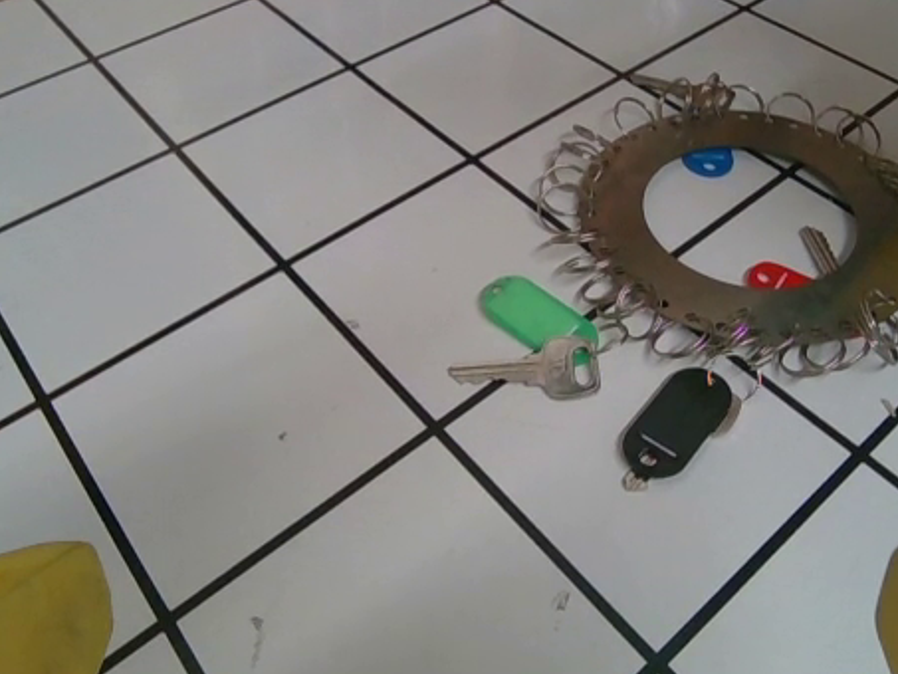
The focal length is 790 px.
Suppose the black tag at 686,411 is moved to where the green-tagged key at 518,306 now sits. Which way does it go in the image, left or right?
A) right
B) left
B) left
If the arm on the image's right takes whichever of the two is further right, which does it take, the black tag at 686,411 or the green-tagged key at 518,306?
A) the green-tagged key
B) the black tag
B) the black tag
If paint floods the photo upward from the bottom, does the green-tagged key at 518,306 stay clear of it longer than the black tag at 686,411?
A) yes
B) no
A) yes
